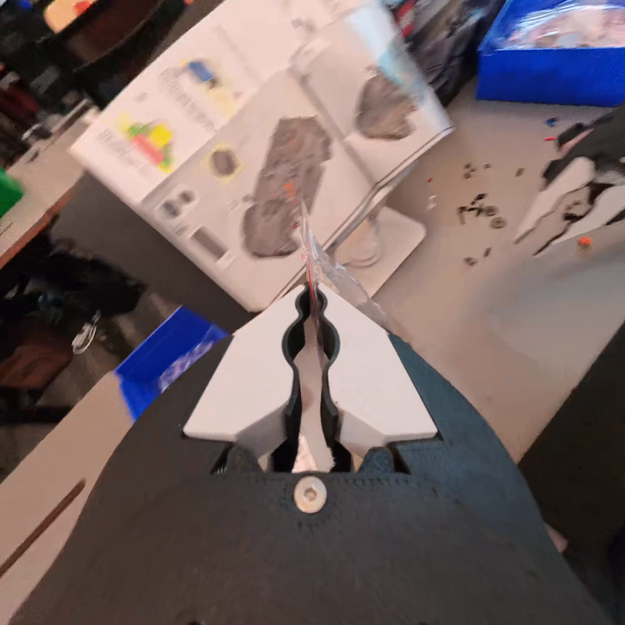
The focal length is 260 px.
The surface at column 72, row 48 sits twenty-seven inches from the camera.
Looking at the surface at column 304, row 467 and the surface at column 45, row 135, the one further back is the surface at column 45, row 135.
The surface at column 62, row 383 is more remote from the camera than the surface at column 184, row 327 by forty-five inches.
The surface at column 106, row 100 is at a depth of thirty-one inches.
